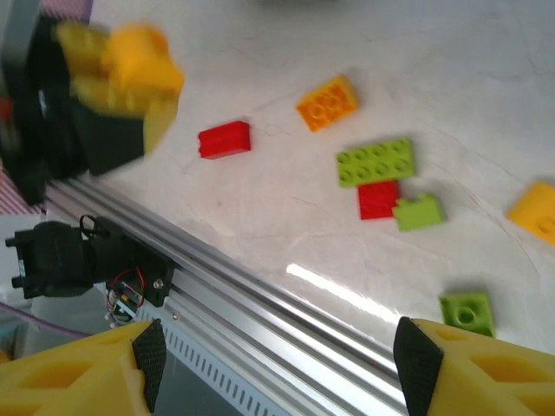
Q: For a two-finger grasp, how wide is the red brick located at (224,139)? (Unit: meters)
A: 0.035 m
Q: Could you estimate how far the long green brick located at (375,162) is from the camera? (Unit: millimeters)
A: 286 mm
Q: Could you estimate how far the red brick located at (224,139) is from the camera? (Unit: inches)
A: 15.1 in
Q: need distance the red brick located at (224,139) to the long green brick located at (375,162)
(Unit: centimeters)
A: 17.6 cm
